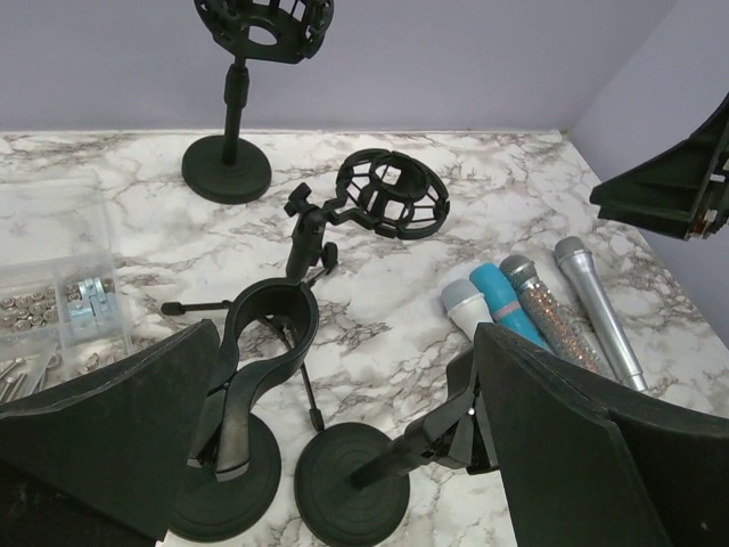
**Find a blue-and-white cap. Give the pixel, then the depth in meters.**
I'd need a view that shows the blue-and-white cap, and this one doesn't.

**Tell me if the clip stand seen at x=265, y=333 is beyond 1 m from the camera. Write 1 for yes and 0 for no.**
0

